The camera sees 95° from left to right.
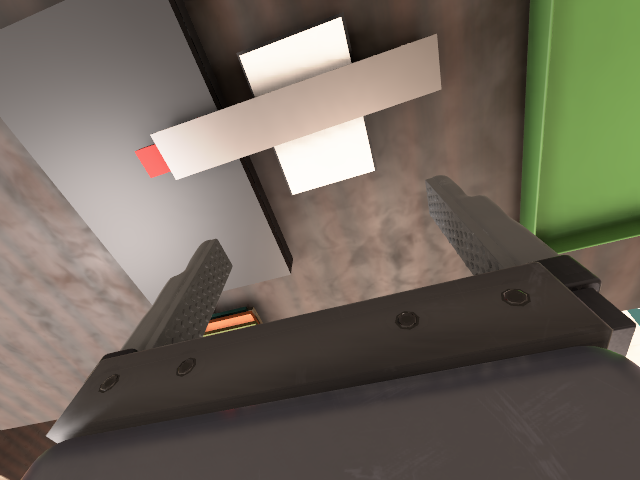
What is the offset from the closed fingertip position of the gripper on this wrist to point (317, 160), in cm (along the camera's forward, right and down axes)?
(12.2, -0.3, -6.8)

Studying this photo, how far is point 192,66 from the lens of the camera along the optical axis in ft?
0.76

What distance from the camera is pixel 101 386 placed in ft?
0.23

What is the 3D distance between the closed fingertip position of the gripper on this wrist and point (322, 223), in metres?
0.19

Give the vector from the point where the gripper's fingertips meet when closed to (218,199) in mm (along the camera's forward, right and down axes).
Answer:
(135, -101, -33)

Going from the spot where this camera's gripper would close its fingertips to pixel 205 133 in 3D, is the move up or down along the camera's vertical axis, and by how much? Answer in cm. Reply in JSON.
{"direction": "up", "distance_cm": 8.1}

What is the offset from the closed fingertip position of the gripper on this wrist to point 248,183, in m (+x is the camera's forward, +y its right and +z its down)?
(0.127, -0.069, -0.047)

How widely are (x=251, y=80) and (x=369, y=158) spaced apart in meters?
0.12

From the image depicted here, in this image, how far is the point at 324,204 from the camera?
1.079 ft

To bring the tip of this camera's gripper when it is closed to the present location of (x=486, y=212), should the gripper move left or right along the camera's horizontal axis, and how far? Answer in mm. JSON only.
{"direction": "right", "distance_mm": 58}

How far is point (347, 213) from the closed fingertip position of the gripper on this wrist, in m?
0.18

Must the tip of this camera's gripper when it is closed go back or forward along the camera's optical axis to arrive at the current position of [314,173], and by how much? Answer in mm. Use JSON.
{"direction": "forward", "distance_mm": 129}

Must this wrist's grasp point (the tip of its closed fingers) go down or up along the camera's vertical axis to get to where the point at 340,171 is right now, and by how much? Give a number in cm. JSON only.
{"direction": "up", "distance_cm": 5.9}

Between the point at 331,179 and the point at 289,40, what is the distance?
0.386 feet

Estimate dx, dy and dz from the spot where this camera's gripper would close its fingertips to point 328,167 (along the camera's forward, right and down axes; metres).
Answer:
(0.126, 0.008, -0.062)

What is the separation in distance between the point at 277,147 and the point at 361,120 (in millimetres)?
79

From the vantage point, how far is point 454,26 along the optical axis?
24.5cm

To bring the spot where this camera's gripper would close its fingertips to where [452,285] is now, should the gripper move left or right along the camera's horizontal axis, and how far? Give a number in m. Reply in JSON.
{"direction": "right", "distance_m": 0.028}

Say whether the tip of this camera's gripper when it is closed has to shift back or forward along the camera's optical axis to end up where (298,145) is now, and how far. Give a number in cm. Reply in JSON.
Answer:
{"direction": "forward", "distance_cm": 11.5}

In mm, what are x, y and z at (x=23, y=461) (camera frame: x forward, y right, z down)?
(1610, -1617, 1208)
